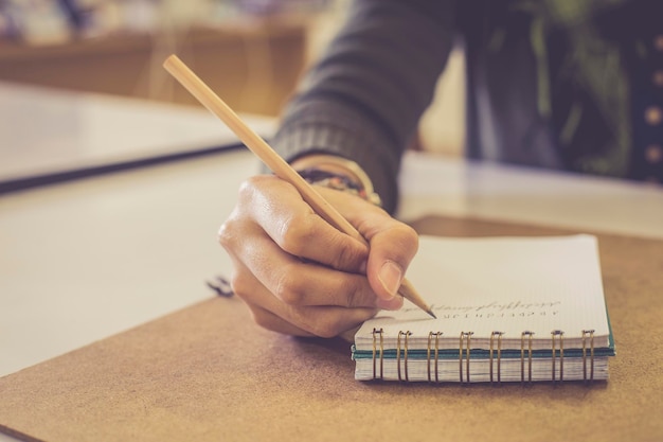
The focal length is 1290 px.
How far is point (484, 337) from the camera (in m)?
0.512
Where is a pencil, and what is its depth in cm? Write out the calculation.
Position in the image: (273, 161)
Endpoints: (167, 57), (434, 316)
Apparent size = √((434 - 167)² + (316 - 57)²) = 372 px
True size ≈ 15.6 cm
Distance = focal length × true size / apparent size = 1290 × 15.6 / 372 = 54.1 cm
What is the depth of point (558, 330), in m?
0.514
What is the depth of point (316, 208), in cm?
54.9
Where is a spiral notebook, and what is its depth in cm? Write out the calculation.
Position in the image: (495, 315)
Endpoints: (355, 338), (603, 296)
Apparent size = √((603 - 355)² + (338 - 296)²) = 252 px
True size ≈ 10.4 cm
Distance = focal length × true size / apparent size = 1290 × 10.4 / 252 = 53.2 cm
